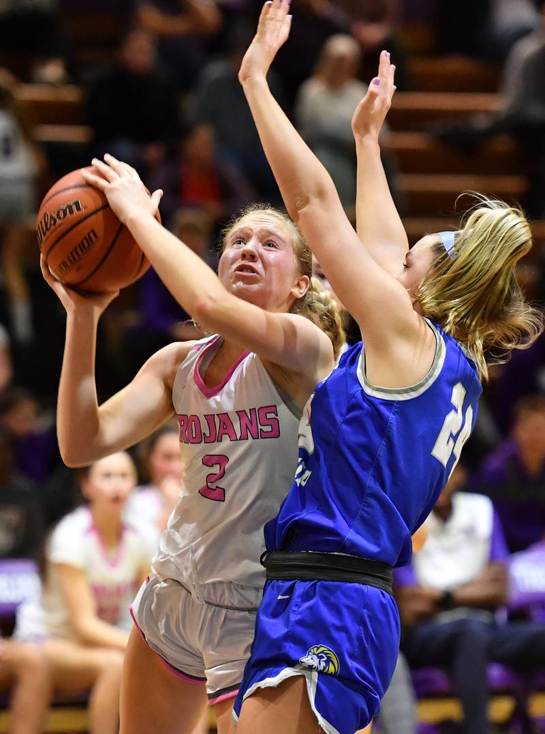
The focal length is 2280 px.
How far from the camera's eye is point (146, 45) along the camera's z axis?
59.3 feet

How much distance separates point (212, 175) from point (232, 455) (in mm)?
11069

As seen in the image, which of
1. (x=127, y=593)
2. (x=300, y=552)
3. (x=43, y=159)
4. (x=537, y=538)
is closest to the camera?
(x=300, y=552)

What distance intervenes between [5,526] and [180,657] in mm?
6133

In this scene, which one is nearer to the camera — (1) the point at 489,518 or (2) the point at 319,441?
(2) the point at 319,441

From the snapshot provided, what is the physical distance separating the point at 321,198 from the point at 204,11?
15414 mm

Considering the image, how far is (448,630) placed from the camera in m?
11.6

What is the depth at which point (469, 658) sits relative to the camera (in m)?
11.3

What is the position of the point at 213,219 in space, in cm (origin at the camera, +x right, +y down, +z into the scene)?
(-41, -102, 1582)

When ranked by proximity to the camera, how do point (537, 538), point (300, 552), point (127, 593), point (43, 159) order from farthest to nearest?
1. point (43, 159)
2. point (537, 538)
3. point (127, 593)
4. point (300, 552)

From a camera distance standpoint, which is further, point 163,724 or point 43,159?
point 43,159

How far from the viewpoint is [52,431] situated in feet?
46.2

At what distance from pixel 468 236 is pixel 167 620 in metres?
1.35

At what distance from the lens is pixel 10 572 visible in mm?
11625

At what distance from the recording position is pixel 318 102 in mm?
17750

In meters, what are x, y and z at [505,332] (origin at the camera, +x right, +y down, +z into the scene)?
(0.59, -0.09, 5.80)

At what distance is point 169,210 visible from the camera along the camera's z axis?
15.9m

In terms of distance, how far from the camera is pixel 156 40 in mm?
20203

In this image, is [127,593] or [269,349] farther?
[127,593]

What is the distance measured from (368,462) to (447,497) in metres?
7.34

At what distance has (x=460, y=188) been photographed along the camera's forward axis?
785 inches

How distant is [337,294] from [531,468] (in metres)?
8.63

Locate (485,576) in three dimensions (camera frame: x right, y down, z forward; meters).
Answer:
(1.14, 1.12, 12.21)
